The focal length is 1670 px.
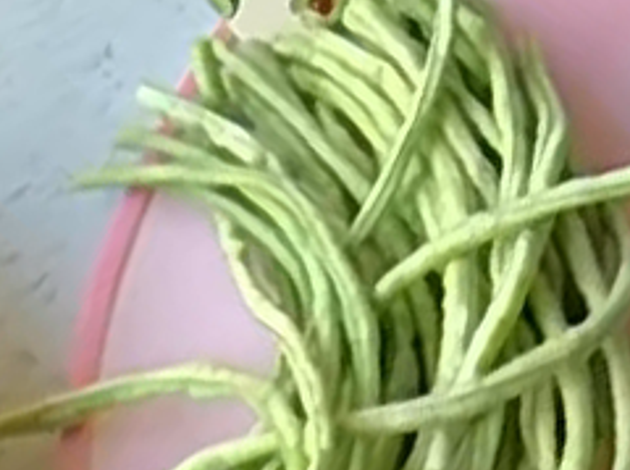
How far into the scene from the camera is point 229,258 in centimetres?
52.0

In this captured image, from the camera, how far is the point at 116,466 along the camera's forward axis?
498 mm

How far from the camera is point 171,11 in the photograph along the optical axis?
0.593 m

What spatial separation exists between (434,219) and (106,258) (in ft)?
0.364

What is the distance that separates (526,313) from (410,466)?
5.8cm

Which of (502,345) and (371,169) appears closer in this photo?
(502,345)

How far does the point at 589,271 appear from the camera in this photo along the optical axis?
489 millimetres

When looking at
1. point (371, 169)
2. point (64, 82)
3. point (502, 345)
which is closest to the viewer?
point (502, 345)

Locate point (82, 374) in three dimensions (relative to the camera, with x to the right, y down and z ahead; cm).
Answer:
(-7.0, 4.2, 51.7)

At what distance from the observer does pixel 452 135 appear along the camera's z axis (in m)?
0.503

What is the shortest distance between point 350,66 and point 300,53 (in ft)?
0.082

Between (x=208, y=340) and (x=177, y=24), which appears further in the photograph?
(x=177, y=24)

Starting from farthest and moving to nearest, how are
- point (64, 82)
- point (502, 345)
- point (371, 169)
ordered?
1. point (64, 82)
2. point (371, 169)
3. point (502, 345)

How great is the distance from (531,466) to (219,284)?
110mm

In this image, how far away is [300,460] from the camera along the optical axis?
1.449ft

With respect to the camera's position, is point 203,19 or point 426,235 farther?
point 203,19

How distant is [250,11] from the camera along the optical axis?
57.7cm

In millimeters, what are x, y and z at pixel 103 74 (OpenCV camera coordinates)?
(-73, -56, 584)

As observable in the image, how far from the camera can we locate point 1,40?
59.1 centimetres

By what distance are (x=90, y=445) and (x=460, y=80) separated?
6.12 inches

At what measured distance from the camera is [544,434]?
466 millimetres

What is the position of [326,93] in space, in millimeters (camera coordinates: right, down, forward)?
(4, -46, 542)

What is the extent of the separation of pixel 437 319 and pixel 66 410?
0.112 meters
